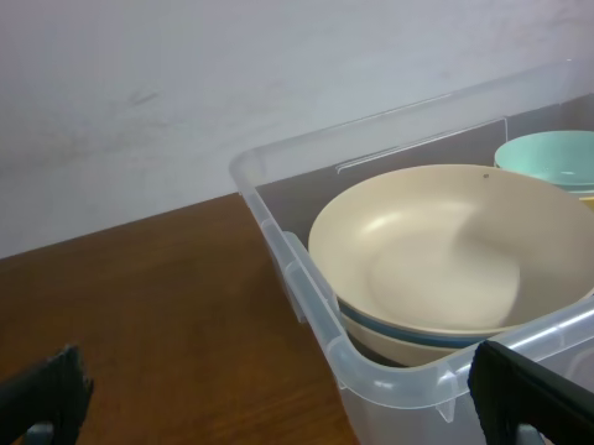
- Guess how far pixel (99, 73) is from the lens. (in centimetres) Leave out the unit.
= 51.7
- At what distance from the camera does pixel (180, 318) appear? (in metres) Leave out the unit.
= 0.385
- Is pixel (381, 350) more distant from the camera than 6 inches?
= Yep
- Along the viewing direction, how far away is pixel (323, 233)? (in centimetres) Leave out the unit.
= 34.0
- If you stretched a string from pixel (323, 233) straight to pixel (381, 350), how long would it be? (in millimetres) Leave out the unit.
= 115
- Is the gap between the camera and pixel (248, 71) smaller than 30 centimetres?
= Nope
